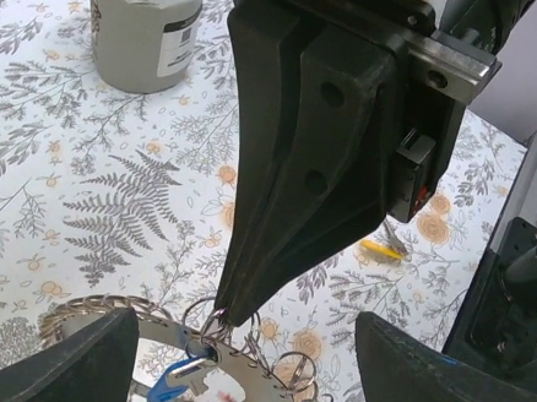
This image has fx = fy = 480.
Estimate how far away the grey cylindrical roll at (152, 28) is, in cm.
48.0
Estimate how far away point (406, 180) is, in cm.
17.4
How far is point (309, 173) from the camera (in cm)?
15.5
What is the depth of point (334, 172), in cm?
14.7
